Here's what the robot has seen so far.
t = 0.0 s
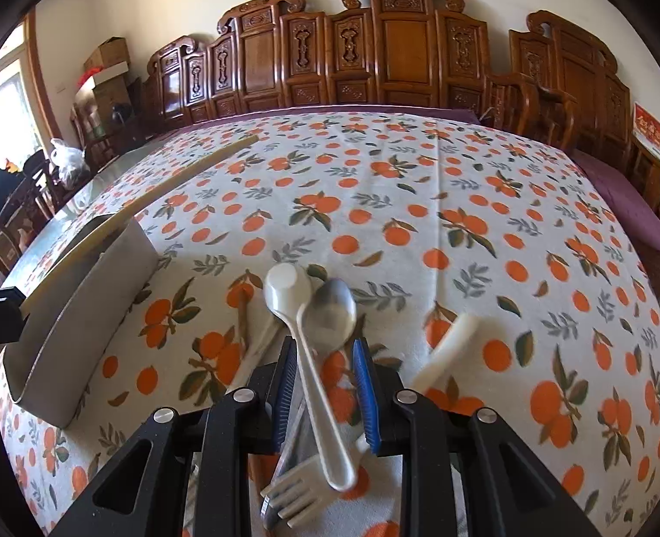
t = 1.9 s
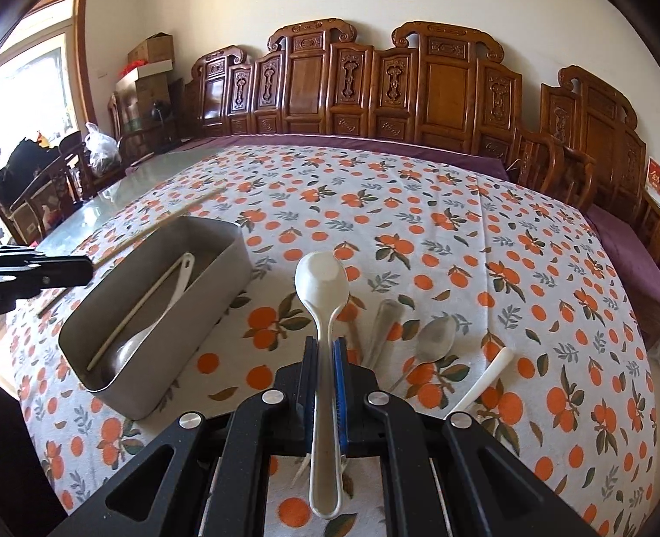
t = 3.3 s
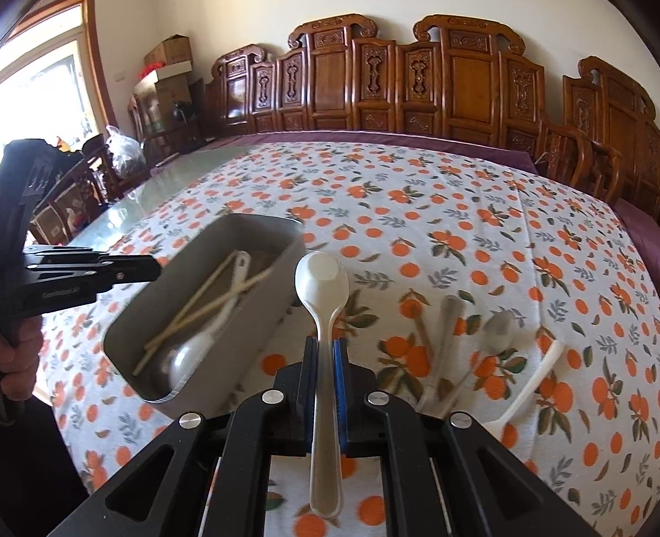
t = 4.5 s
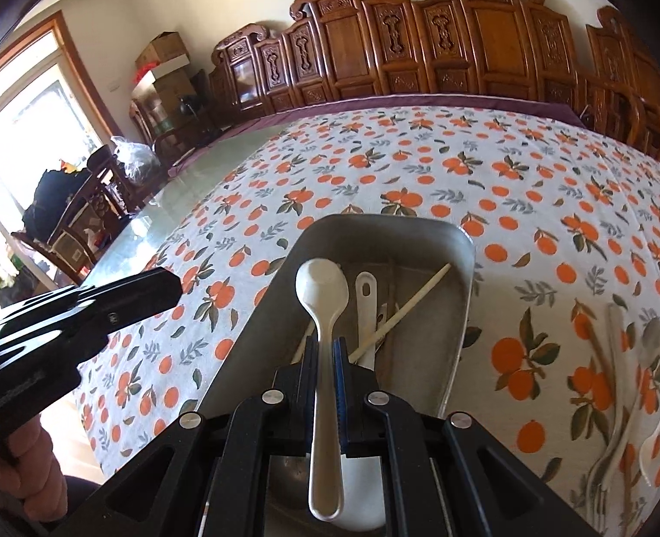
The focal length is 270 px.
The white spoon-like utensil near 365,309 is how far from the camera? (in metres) I'd say 0.183 m.
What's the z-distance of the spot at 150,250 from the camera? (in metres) 0.410 m from the camera.
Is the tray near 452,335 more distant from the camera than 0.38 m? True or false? false
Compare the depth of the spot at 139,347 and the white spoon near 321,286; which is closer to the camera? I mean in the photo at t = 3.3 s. Looks like the white spoon near 321,286.
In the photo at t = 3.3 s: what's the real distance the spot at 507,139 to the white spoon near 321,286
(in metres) I'd say 1.204 m.
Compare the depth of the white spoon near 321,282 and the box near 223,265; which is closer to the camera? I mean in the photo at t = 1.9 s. Closer: the white spoon
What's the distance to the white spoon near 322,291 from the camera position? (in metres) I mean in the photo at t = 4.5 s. The camera is 0.135 m from the white spoon near 322,291.
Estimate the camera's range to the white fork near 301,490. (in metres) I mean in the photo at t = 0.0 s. I'd estimate 0.089 m.
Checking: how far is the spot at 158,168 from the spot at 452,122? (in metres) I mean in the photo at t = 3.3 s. Somewhere around 1.617 m.
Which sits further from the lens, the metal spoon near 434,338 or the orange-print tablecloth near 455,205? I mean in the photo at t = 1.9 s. The orange-print tablecloth is further away.
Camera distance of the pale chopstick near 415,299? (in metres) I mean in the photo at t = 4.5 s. Close to 0.179 m.
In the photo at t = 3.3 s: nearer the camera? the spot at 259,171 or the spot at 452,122 The spot at 259,171, it seems.
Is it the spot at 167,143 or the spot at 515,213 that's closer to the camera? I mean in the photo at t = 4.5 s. The nearer one is the spot at 515,213.
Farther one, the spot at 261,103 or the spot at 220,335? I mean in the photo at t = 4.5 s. The spot at 261,103, by depth.
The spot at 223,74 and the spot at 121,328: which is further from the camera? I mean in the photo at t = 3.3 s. The spot at 223,74 is farther.
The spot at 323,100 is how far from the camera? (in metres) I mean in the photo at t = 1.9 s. Roughly 1.146 m from the viewpoint.
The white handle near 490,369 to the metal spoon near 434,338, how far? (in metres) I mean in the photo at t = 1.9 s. It's about 0.056 m.
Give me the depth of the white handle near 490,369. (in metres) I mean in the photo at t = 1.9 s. Roughly 0.173 m from the viewpoint.
